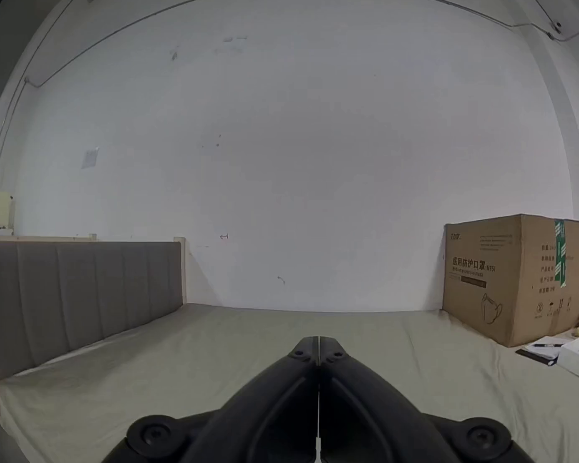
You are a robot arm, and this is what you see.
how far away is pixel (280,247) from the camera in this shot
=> The camera is 127.3 cm from pixel (280,247).
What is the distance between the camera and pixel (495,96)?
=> I'd say 110.9 cm.
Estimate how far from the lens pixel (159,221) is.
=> Around 137.7 cm.
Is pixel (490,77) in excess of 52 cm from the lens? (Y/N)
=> Y.
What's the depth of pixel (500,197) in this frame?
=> Around 110.0 cm.
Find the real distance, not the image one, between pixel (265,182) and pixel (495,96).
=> About 180.7 cm.
